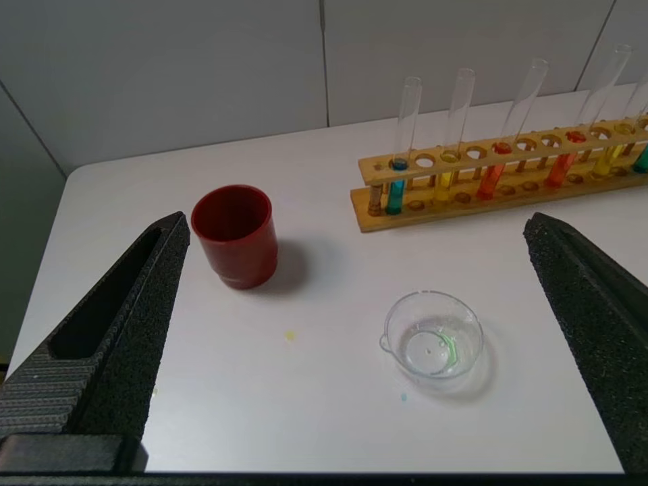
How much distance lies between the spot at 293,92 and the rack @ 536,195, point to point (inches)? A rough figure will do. Estimated: 14 inches.
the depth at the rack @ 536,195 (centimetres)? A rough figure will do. That's 53 centimetres.
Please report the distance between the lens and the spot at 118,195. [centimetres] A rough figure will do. The depth is 58 centimetres.
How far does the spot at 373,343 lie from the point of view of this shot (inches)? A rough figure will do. Close to 17 inches.
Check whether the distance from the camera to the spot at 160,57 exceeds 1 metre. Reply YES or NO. NO.
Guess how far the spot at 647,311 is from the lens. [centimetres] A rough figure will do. Roughly 8 centimetres from the viewpoint.
